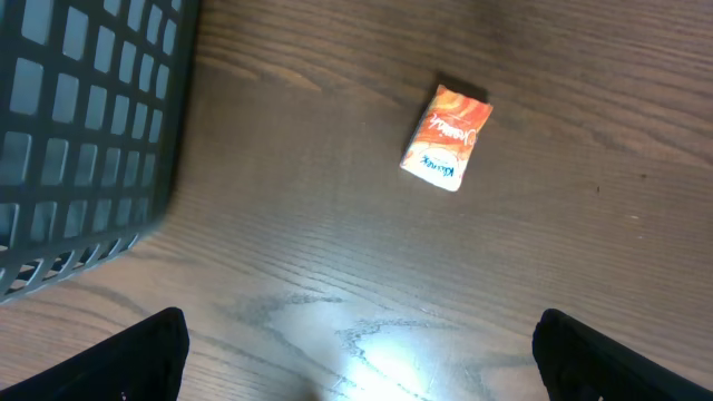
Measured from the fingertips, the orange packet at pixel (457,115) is 22.8cm away.
